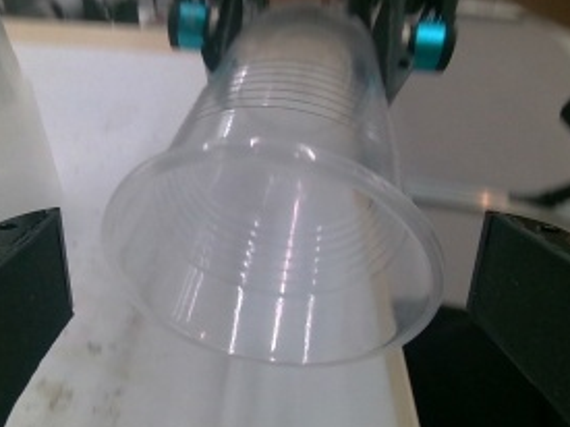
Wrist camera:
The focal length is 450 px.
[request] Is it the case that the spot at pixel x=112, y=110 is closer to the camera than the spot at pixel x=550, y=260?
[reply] No
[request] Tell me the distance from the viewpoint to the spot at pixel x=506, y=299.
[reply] About 97 millimetres
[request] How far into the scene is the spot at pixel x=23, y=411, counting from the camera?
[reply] About 206 millimetres
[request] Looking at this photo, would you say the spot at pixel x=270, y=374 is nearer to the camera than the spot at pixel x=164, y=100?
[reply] Yes
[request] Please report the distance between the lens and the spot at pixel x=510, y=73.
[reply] About 1954 millimetres
